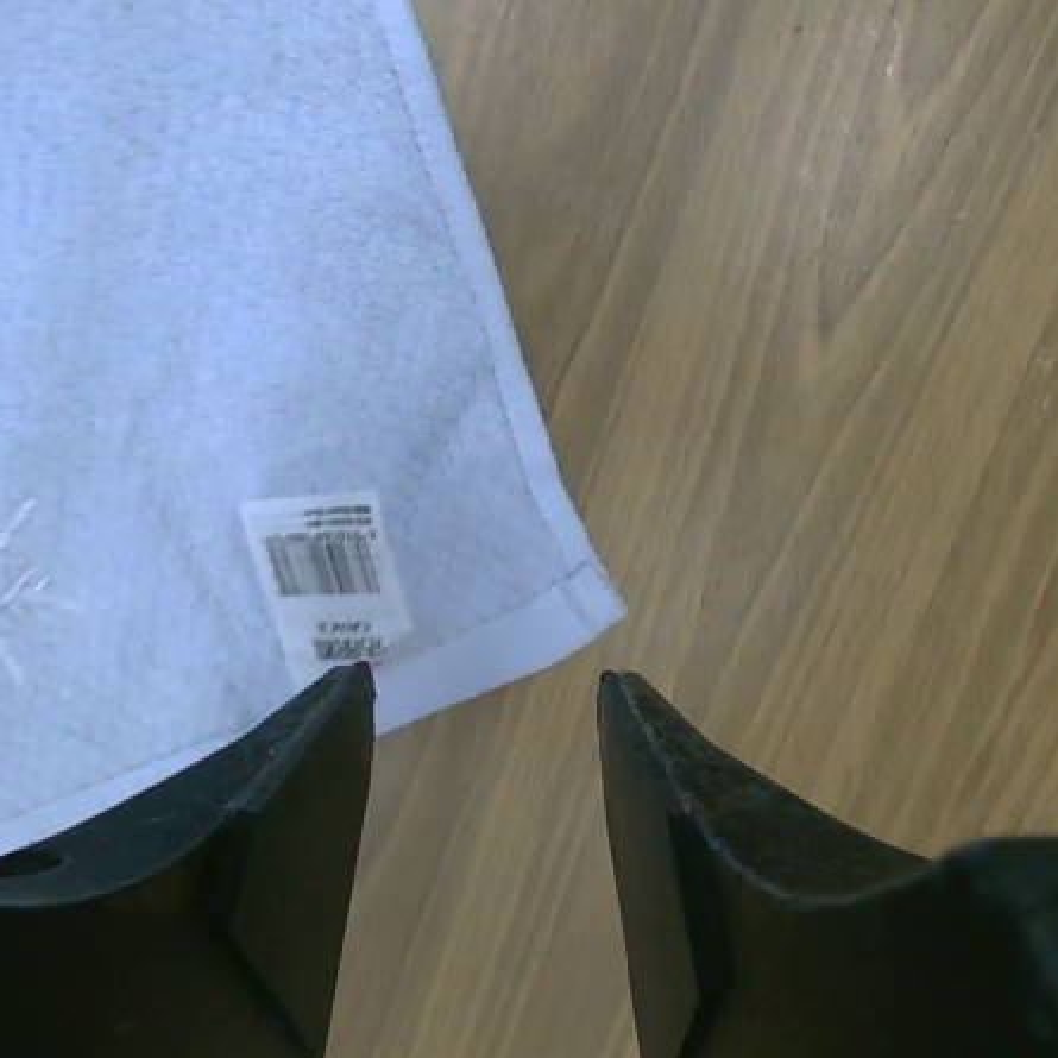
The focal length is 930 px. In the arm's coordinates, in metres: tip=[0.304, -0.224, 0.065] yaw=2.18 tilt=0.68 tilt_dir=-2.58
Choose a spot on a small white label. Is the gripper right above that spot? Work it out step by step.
Small white label: pixel (319, 548)
Spot straight below the gripper: (484, 611)
Offset right in the image ≈ -0.034 m
Offset up in the image ≈ 0.014 m
Image right, in the arm's axes = (cos(yaw), sin(yaw)) = (cos(2.18), sin(2.18)) = (-0.572, 0.820)
Image up, in the arm's axes = (-sin(yaw), cos(yaw)) = (-0.820, -0.572)
Move = offset right · image right + offset up · image up = -0.034 · (-0.572, 0.820) + 0.014 · (-0.820, -0.572) = (0.008, -0.036) m
New position = tip + move = (0.304, -0.224) + (0.008, -0.036) = (0.312, -0.260) m
Length of the move = √(0.008² + (-0.036)²) = 0.037 m
Lined up (within 0.02 m)? 0.037 ≥ 0.02, so no
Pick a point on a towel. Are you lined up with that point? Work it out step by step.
Towel: pixel (146, 417)
Spot straight below the gripper: (484, 611)
Offset right in the image ≈ -0.065 m
Offset up in the image ≈ 0.041 m
Image right, in the arm's axes = (cos(yaw), sin(yaw)) = (cos(2.18), sin(2.18)) = (-0.572, 0.820)
Image up, in the arm's axes = (-sin(yaw), cos(yaw)) = (-0.820, -0.572)
Move = offset right · image right + offset up · image up = -0.065 · (-0.572, 0.820) + 0.041 · (-0.820, -0.572) = (0.004, -0.077) m
New position = tip + move = (0.304, -0.224) + (0.004, -0.077) = (0.308, -0.301) m
Length of the move = √(0.004² + (-0.077)²) = 0.077 m
Lined up (within 0.02 m)? 0.077 ≥ 0.02, so no
